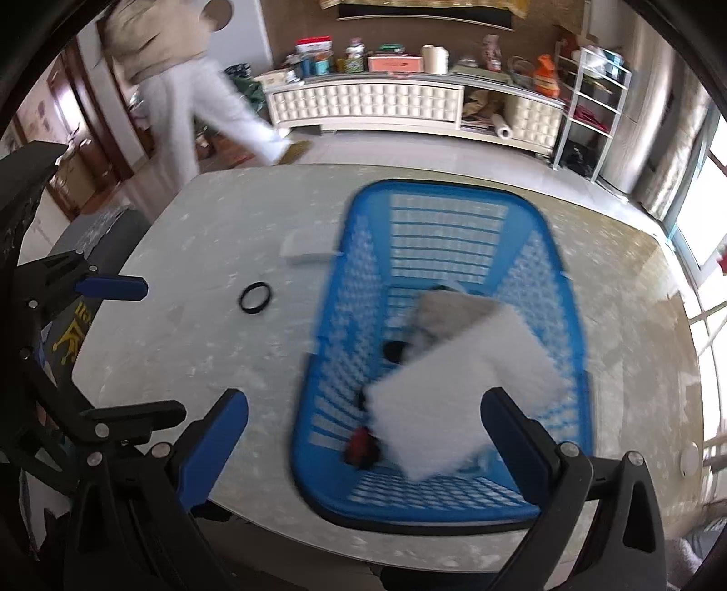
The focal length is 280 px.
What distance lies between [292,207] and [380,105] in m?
1.324

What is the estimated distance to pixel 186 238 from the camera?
0.475 m

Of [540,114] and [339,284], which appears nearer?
[339,284]

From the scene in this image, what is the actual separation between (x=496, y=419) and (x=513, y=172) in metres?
1.643

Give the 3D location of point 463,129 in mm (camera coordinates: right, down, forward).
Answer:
(613, -1117, 1343)

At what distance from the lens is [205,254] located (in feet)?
1.459

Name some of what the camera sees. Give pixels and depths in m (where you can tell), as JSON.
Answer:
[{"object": "marble table", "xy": [190, 291], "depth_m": 0.406}, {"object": "white fluffy cloth", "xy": [436, 409], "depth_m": 0.188}, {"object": "long white sideboard", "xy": [368, 106], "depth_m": 1.307}, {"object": "black ring", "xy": [254, 298]}, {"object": "blue plastic basket", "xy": [564, 309], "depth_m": 0.186}, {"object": "white shelf rack", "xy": [590, 101]}]

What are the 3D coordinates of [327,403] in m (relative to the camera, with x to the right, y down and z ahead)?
(-0.024, 0.061, 0.181)

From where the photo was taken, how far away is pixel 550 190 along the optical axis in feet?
3.912

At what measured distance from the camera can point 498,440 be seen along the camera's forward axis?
88 millimetres

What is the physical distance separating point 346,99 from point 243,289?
1.503 meters

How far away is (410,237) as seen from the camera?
1.068 feet

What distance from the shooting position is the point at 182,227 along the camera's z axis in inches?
19.61

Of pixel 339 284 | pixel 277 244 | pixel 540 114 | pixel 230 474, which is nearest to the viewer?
pixel 339 284

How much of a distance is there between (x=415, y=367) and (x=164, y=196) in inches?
85.50

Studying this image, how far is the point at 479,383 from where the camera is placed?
191 mm

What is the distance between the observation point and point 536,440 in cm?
6.7
